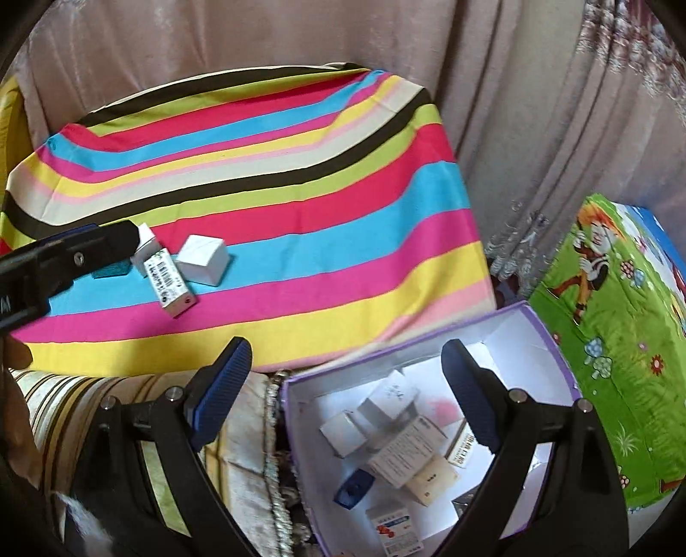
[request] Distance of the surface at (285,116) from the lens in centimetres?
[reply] Close to 51.4 centimetres.
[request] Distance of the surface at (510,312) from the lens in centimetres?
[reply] Close to 28.4 centimetres.
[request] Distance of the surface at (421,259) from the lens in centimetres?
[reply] Close to 24.8 centimetres.
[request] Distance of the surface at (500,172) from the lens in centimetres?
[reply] Close to 72.7 centimetres.
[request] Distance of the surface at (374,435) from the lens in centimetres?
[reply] Close to 25.8 centimetres.
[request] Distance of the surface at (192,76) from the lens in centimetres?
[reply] Close to 42.6 centimetres.
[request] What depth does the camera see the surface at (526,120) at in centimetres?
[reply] Depth: 56.7 centimetres.
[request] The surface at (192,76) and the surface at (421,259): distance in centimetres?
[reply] I get 65.3 centimetres.
